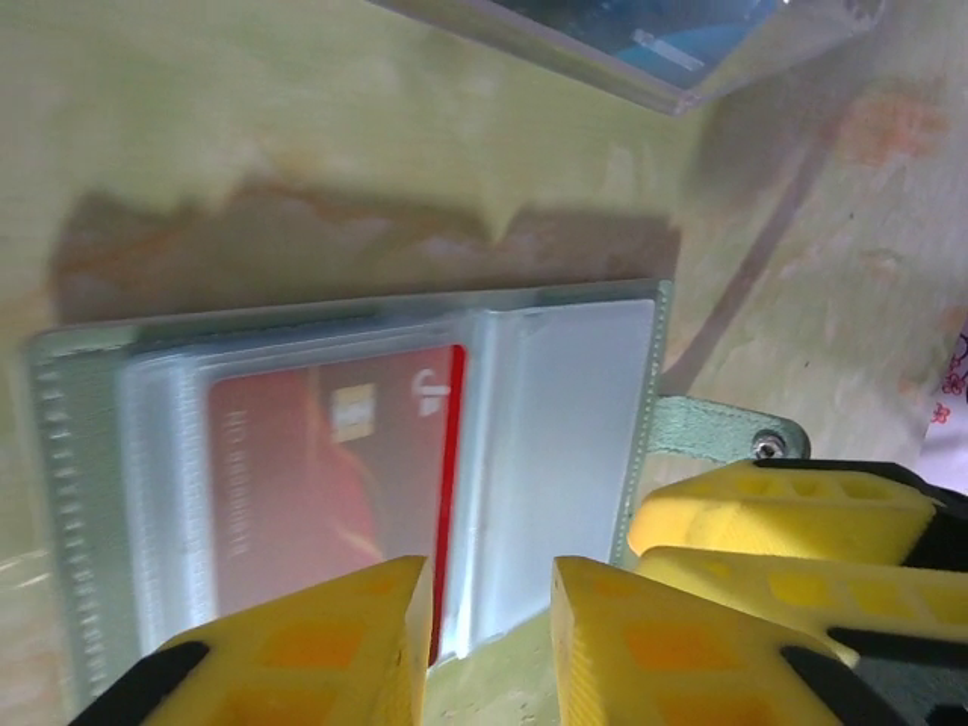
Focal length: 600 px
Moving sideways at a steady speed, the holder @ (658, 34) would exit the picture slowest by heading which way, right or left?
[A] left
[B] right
A
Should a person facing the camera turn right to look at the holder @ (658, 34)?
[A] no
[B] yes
A
